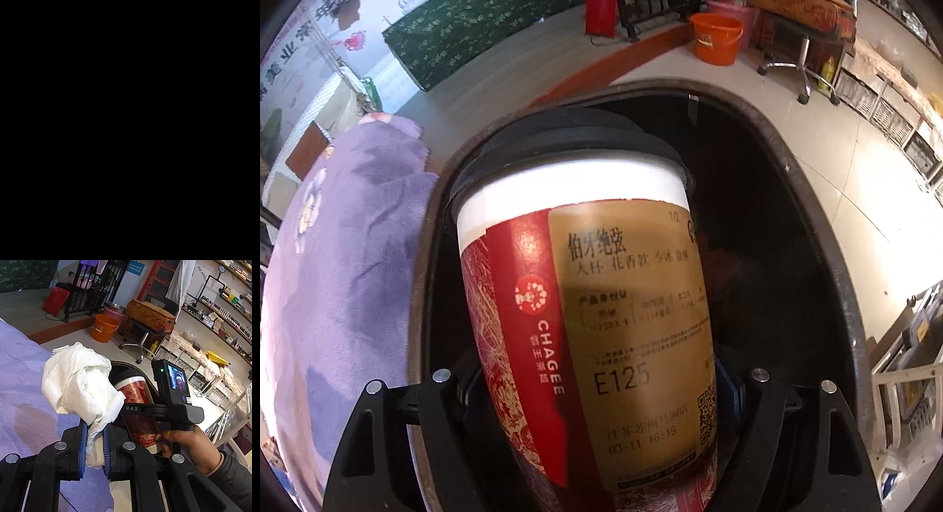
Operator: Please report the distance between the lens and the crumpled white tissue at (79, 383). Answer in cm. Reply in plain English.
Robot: Close to 10.2 cm.
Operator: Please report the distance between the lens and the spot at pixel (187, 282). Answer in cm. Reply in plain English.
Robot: Close to 152.3 cm.
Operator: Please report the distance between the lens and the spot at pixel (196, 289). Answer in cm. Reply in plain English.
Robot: Close to 171.0 cm.
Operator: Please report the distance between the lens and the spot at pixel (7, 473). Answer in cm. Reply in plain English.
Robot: Close to 4.6 cm.
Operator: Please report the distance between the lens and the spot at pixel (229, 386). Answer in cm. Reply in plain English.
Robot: Close to 180.6 cm.
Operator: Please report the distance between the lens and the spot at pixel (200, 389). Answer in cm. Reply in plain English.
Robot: Close to 204.0 cm.
